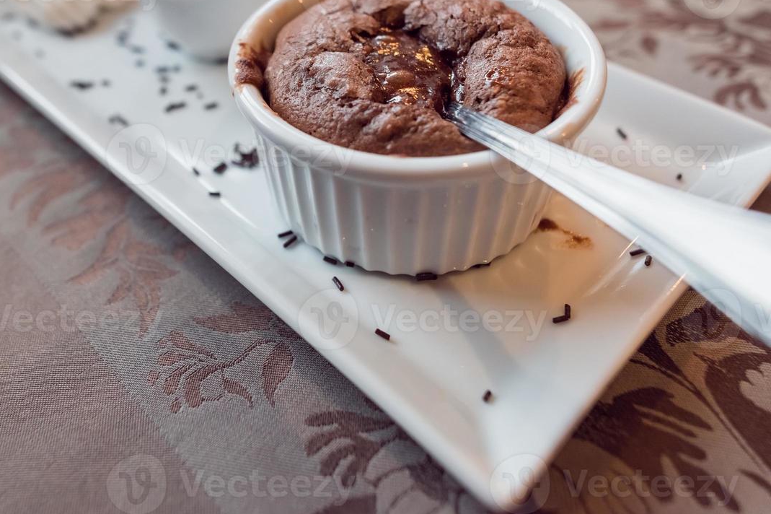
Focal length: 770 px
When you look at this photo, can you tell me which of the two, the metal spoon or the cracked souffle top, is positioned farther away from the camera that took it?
cracked souffle top
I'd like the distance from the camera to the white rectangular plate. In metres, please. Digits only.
0.200
